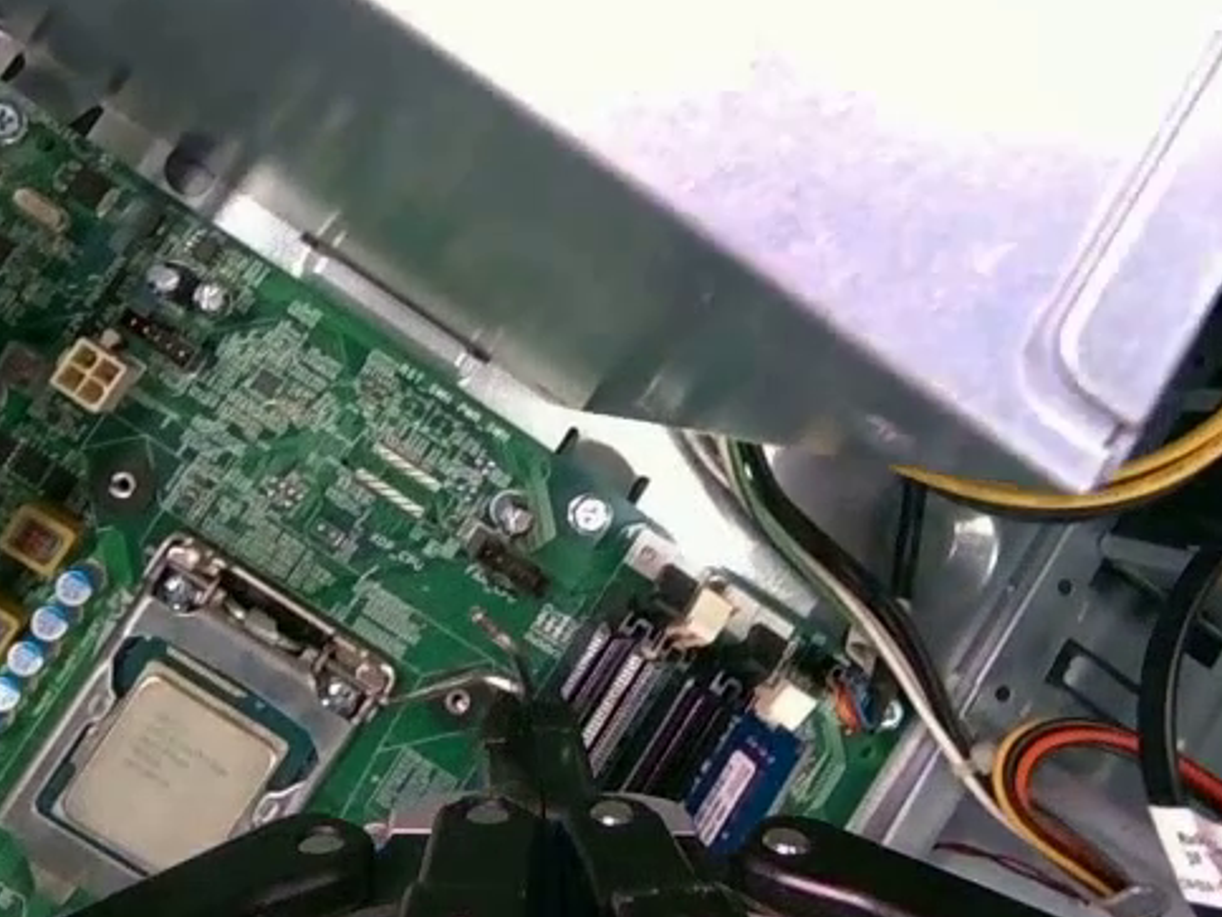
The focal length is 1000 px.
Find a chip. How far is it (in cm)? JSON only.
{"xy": [177, 769], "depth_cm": 18.0}
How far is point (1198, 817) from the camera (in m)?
0.134
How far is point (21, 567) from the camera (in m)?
0.183
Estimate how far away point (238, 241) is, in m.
0.190
